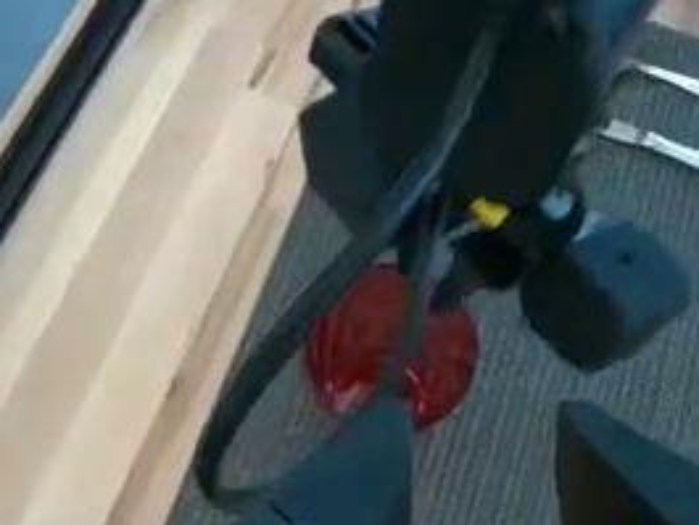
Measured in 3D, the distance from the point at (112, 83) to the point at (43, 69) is 5 cm.
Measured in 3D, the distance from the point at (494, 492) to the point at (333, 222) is 20 cm.
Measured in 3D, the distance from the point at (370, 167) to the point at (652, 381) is 33 cm.
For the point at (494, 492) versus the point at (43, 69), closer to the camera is the point at (494, 492).
